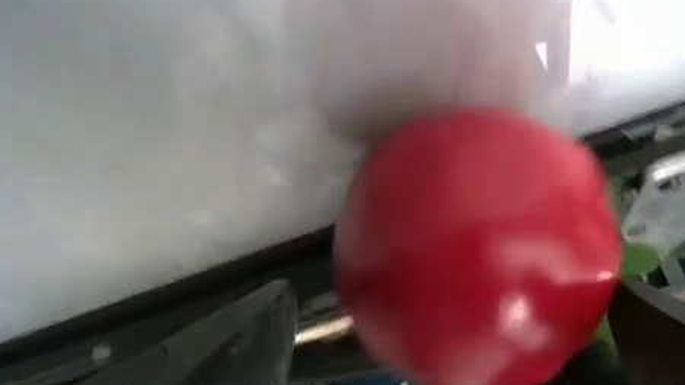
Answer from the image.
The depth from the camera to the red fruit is 9.5 cm.
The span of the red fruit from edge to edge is 6.2 cm.
